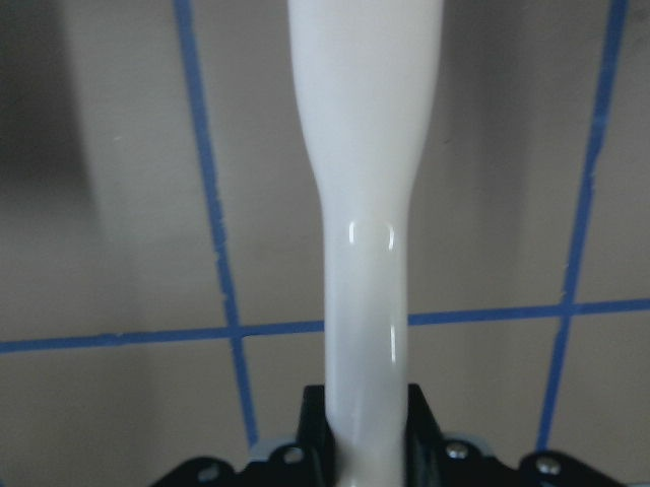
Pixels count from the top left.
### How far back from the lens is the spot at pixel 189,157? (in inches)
11.8 in

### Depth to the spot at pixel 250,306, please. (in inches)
13.6 in

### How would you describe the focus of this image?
The image is rather soft and slightly blurry overall.

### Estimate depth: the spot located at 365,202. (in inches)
4.7 in

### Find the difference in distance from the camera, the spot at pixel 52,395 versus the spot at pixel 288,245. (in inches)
2.2 in

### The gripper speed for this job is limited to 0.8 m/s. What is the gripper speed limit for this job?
0.8 m/s

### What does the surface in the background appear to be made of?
It appears to be made of tiles.

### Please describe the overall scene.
A glossy white elongated object extends down the middle of the view, narrowing towards the dark gripper parts at the bottom edge. Behind it is a greyish surface divided by blue lines, with darker shadowed areas on the left.

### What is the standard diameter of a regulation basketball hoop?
A regulation basketball hoop has an inside diameter of 18 inches, or about 46 centimetres.

